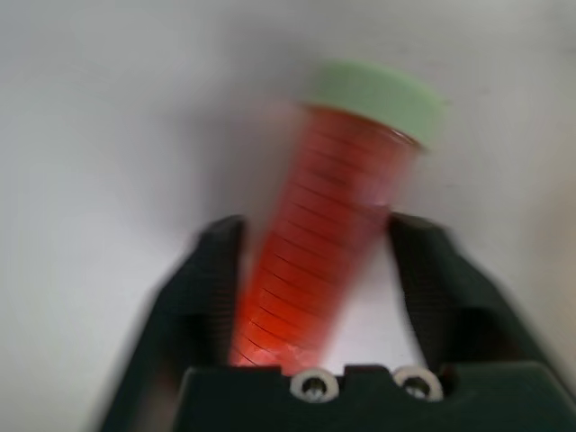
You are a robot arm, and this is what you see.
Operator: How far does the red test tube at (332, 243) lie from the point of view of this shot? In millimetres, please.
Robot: approx. 94 mm
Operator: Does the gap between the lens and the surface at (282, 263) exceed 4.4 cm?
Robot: yes
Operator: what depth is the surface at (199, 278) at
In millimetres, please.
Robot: approx. 76 mm
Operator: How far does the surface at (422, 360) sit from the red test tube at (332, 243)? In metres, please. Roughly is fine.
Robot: approx. 0.04 m
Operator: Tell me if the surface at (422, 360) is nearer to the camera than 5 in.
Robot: yes
